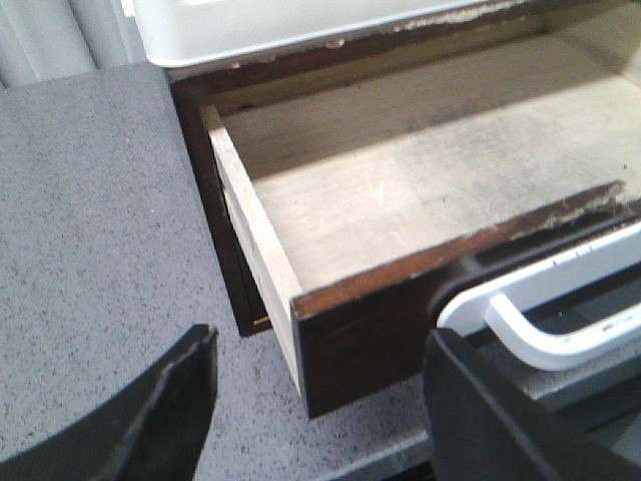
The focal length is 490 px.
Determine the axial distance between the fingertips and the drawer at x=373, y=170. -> About 20.1 centimetres
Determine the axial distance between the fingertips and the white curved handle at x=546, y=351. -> About 5.1 centimetres
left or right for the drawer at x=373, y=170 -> Right
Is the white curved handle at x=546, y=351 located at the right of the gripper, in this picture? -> Yes
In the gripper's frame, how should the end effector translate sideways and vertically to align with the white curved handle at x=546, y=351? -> Right: 8.1 centimetres, down: 3.4 centimetres
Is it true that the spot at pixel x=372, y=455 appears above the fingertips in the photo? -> No
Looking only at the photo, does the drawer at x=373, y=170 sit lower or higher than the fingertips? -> Higher
